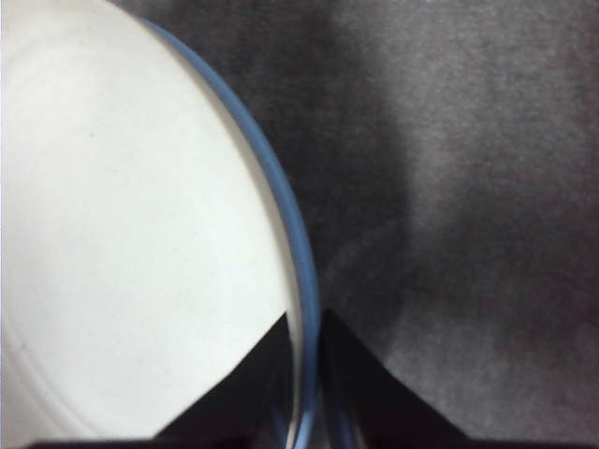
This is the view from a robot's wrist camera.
**Question:** For point <548, 147> and point <82, 349>, which is farther from the camera? Format: JSON
**Answer:** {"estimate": "point <82, 349>"}

**Question:** Let me know the depth of point <517, 387>. Give it in mm. Format: JSON
**Answer:** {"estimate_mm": 118}

**Question:** Determine whether point <185, 305> or point <532, 342> is closer to the camera. Format: JSON
**Answer:** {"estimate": "point <532, 342>"}

**Question:** Estimate the real-world distance between point <185, 305> and point <82, 349>. Give it in mm. Format: JSON
**Answer:** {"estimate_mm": 62}

**Question:** Quick check: how far is point <517, 387> from point <476, 253>? Give it in mm. Format: JSON
**Answer:** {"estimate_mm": 39}

**Question:** From where this photo was taken, how far away is point <476, 253>? Give it in mm. Format: JSON
**Answer:** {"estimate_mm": 125}

**Question:** How far back from the lens is point <337, 306>? Give it in mm. Format: JSON
**Answer:** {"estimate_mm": 144}

